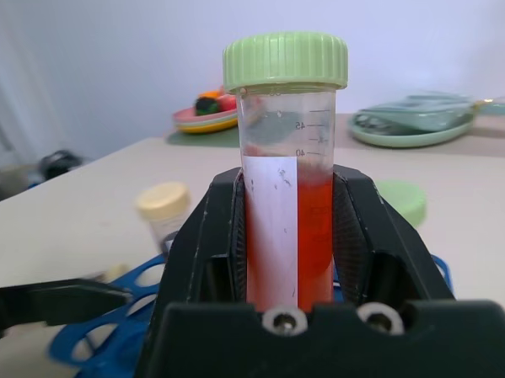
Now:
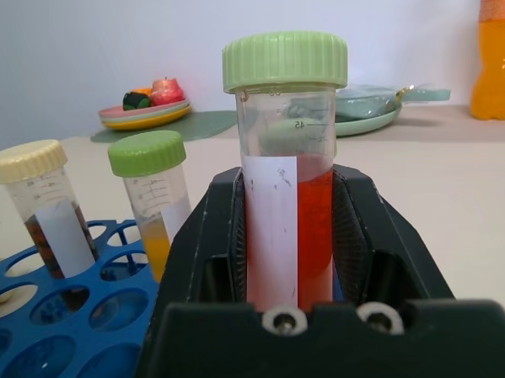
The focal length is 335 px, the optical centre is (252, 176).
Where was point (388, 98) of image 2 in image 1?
[461, 111]
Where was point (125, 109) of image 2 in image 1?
[197, 113]
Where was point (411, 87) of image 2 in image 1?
[489, 101]
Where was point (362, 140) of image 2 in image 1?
[432, 155]
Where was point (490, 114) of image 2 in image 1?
out of view
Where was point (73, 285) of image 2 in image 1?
hidden
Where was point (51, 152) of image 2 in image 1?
[182, 200]
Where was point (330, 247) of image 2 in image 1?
on the gripper
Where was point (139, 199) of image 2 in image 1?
hidden
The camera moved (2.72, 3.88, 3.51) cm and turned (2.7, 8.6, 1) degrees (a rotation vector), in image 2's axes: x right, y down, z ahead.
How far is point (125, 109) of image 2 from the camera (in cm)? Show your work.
In image 1: (197, 113)
Lens distortion: small
Without the rotation = (197, 113) rotated by (-2.7, -8.6, -1) degrees = (143, 129)
Parallax in y = 129 - 109 = 20 px
Pixels from centre = 129 - 176 = -47 px
Depth = (focal length * move down - pixels from centre * move ahead) / parallax = (335 * 3.88 - (-47) * 3.51) / 20 = (1299.8 - (-164.97)) / 20 = 1464.77 / 20 = 73.2 cm
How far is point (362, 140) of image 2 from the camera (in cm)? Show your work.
In image 1: (432, 155)
Lens distortion: small
Without the rotation = (432, 155) rotated by (-2.7, -8.6, -1) degrees = (371, 169)
Parallax in y = 169 - 140 = 29 px
Pixels from centre = 169 - 176 = -7 px
Depth = (focal length * move down - pixels from centre * move ahead) / parallax = (335 * 3.88 - (-7) * 3.51) / 29 = (1299.8 - (-24.57)) / 29 = 1324.37 / 29 = 45.7 cm
